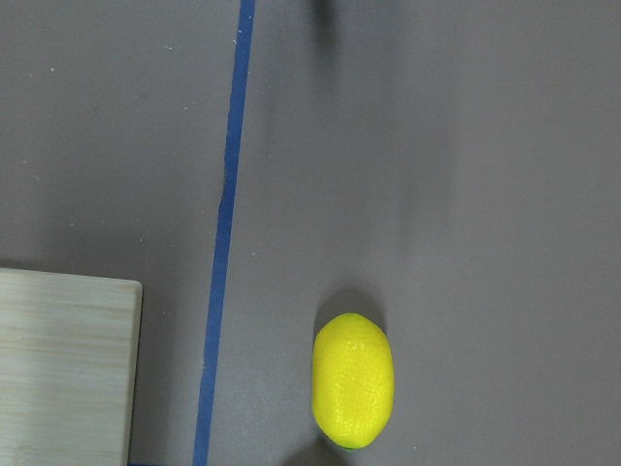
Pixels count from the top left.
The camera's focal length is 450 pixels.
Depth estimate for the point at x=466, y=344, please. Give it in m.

about 0.326 metres

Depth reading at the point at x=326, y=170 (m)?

about 0.314 metres

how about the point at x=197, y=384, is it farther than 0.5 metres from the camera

no

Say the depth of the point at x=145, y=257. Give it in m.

about 0.309 metres

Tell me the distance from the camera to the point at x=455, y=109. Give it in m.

about 0.318 metres

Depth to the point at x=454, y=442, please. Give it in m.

about 0.328 metres

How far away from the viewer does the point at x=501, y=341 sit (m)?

about 0.328 metres

